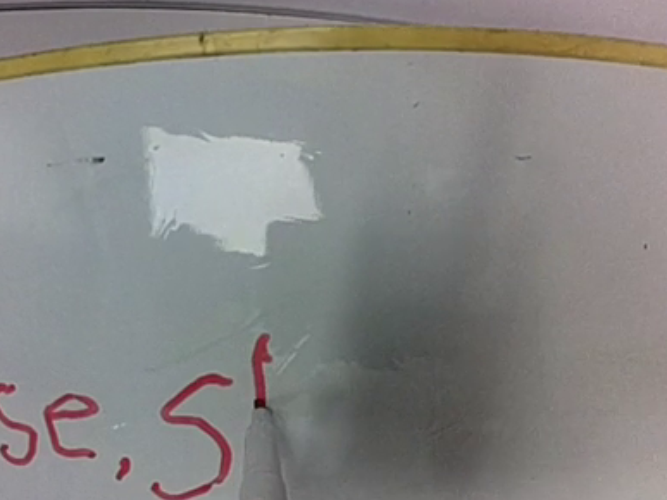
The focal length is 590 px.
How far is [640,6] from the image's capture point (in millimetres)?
442

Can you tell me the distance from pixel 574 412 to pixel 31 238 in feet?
0.494

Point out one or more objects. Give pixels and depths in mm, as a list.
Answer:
- whiteboard [531, 266]: 137 mm
- marker [252, 499]: 107 mm

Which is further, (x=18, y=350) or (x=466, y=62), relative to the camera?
(x=18, y=350)

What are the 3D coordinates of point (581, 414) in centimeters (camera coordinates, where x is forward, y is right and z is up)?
(14.6, 6.7, -4.3)

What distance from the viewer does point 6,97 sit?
0.131 metres

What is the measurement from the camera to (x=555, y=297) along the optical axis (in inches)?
5.46

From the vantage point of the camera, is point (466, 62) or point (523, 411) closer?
point (466, 62)

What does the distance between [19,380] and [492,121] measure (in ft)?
0.471

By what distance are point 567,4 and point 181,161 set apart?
456mm

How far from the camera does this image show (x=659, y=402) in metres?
0.144

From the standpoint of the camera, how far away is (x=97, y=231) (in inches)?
5.49

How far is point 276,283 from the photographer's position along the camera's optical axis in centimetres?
14.1

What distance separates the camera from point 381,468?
0.500 feet

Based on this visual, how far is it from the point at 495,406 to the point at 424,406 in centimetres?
1.9

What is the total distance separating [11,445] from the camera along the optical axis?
6.19 inches

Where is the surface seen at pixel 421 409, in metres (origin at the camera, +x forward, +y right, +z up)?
(0.148, 0.023, -0.040)
